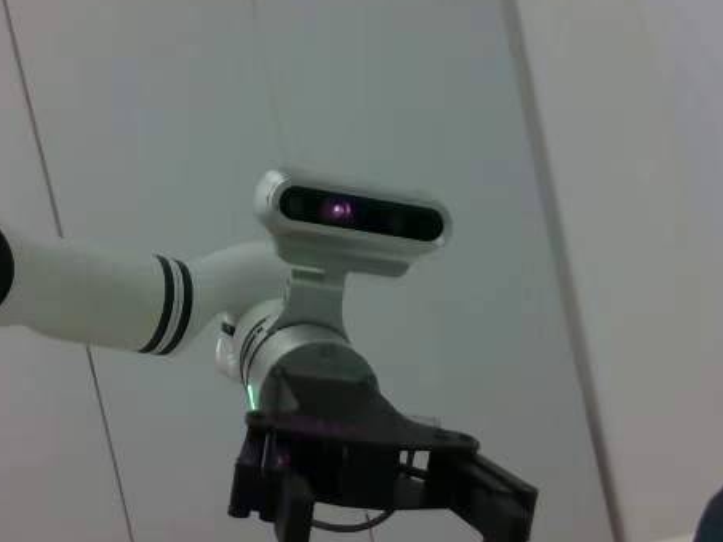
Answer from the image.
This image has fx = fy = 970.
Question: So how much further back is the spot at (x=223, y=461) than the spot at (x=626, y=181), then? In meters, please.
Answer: Close to 0.35 m.

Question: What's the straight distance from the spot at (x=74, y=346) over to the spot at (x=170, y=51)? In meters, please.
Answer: I get 0.48 m.

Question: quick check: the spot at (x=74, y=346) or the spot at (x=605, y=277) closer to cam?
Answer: The spot at (x=605, y=277) is in front.

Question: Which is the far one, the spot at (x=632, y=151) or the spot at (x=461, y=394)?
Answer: The farther one is the spot at (x=461, y=394).

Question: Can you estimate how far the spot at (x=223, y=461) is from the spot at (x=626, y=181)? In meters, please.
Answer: Close to 0.75 m.

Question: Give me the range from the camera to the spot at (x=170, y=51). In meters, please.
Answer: Estimated at 1.47 m.

